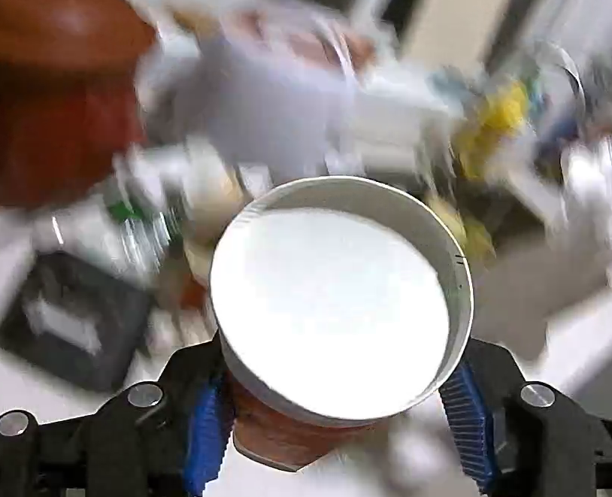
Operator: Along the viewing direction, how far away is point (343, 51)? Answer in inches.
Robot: Close to 21.0 in.
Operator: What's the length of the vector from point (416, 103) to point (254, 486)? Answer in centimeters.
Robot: Around 84.2 cm, point to point.
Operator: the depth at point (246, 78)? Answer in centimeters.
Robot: Roughly 48.3 cm.
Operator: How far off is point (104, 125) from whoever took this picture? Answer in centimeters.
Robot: Somewhere near 40.9 cm.
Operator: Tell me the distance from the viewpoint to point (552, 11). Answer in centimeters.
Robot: 110.4 cm, roughly.
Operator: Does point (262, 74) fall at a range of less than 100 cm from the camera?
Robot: Yep
